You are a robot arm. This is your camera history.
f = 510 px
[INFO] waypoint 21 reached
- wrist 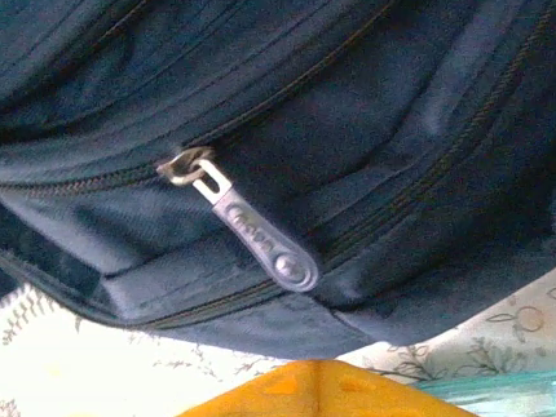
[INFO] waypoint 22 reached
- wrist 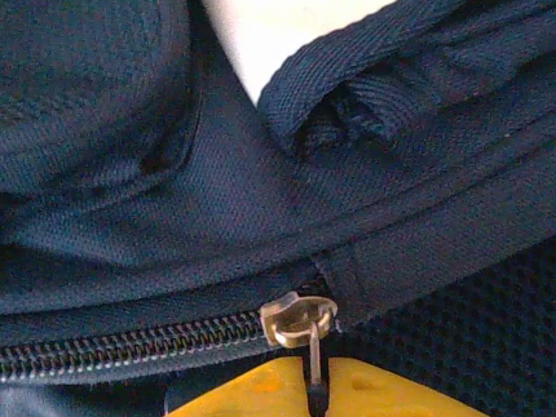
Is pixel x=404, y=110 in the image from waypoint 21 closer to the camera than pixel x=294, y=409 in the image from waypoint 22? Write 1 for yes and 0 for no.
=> 0
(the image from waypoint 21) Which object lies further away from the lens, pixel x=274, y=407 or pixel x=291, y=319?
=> pixel x=291, y=319
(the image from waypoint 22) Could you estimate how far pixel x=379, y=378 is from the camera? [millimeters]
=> 81
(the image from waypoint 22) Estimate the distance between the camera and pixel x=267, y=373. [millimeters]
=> 84
